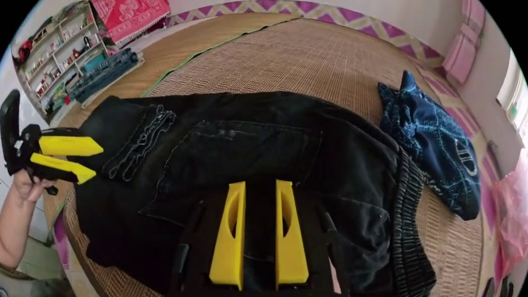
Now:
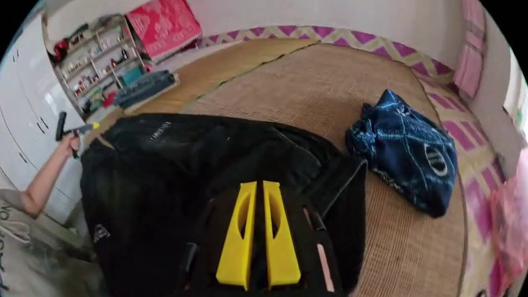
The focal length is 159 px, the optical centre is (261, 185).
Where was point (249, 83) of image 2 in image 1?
[232, 54]
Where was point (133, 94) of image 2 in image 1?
[91, 82]
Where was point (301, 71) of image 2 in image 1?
[293, 43]
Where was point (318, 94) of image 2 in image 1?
[323, 68]
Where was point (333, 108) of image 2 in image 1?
[346, 85]
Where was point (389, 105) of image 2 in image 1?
[413, 90]
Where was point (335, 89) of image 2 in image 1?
[339, 64]
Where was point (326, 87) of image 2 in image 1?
[329, 61]
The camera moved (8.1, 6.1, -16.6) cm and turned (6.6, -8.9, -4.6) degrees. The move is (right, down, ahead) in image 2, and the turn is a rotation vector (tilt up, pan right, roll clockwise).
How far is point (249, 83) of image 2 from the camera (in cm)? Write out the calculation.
In image 1: (232, 54)
Lens distortion: too large to triangulate
Depth ≈ 81.4 cm
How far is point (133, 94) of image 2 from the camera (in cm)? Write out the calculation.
In image 1: (91, 82)
Lens distortion: too large to triangulate
Depth ≈ 90.5 cm
